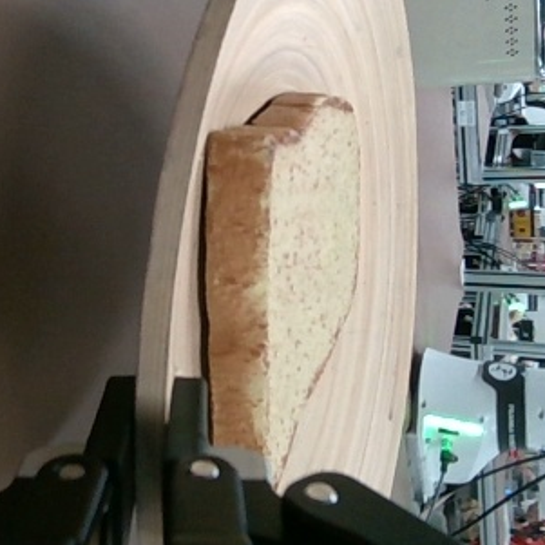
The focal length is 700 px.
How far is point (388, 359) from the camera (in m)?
0.37
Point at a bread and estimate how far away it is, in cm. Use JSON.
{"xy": [283, 172], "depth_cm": 19.6}
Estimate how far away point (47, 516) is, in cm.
10.1
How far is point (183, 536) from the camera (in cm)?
9.4
